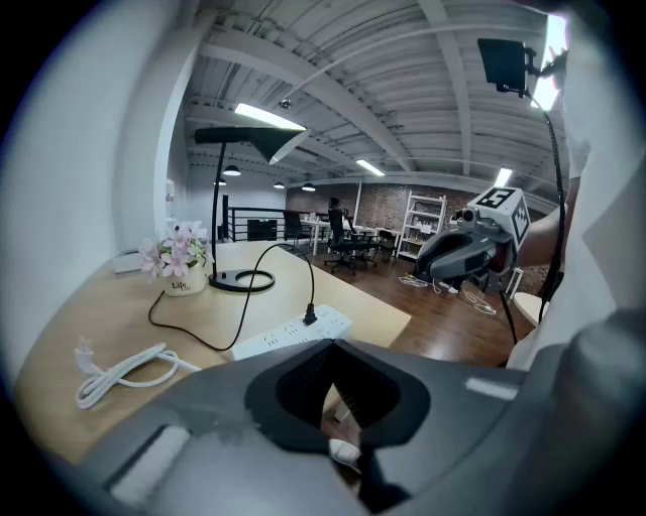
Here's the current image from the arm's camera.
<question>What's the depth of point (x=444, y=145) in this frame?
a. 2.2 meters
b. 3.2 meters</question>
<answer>a.</answer>
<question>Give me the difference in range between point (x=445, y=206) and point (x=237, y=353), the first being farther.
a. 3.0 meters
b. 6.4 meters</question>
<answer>a.</answer>
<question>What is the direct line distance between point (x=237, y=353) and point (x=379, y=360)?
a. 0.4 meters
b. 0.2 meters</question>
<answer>b.</answer>
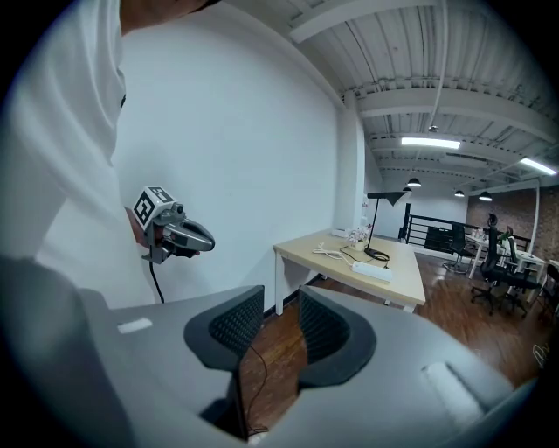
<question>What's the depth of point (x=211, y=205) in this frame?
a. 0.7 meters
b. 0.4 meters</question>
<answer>a.</answer>
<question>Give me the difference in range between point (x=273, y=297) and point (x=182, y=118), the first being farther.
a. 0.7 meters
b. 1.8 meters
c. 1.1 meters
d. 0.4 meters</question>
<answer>a.</answer>
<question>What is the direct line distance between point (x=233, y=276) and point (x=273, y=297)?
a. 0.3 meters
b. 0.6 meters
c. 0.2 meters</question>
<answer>b.</answer>
